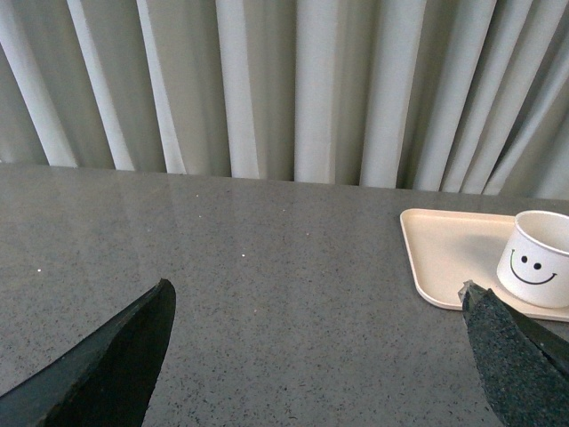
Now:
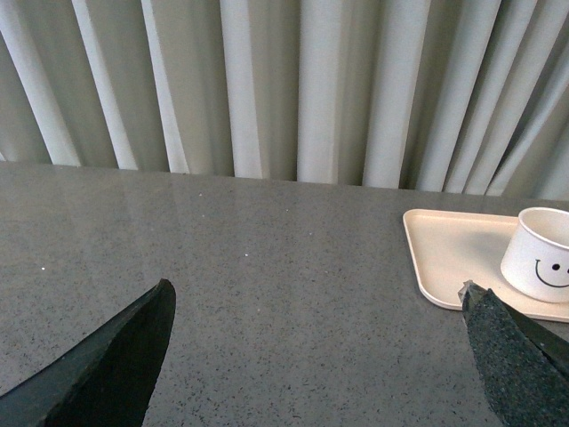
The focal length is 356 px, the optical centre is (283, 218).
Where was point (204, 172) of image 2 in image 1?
[200, 172]
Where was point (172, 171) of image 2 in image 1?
[169, 171]
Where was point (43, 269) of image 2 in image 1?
[39, 270]
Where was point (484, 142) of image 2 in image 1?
[481, 141]
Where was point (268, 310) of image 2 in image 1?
[265, 310]
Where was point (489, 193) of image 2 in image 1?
[486, 192]
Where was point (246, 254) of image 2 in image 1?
[243, 255]
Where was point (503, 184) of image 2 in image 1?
[500, 183]
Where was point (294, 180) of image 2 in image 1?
[291, 180]
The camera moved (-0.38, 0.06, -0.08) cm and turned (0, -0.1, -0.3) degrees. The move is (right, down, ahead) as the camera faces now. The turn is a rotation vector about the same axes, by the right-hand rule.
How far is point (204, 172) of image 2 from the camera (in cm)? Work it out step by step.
Same point in image 1: (200, 172)
Lens distortion: small
Without the rotation = (200, 172) rotated by (0, 0.1, 0.3) degrees = (201, 172)
Parallax in x = 201 − 204 = -3 px, too small to triangulate
Depth ≈ 75.4 cm
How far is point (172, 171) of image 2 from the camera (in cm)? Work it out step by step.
Same point in image 1: (169, 171)
Lens distortion: small
Without the rotation = (169, 171) rotated by (0, 0.1, 0.3) degrees = (170, 170)
Parallax in x = 170 − 172 = -2 px, too small to triangulate
Depth ≈ 74.7 cm
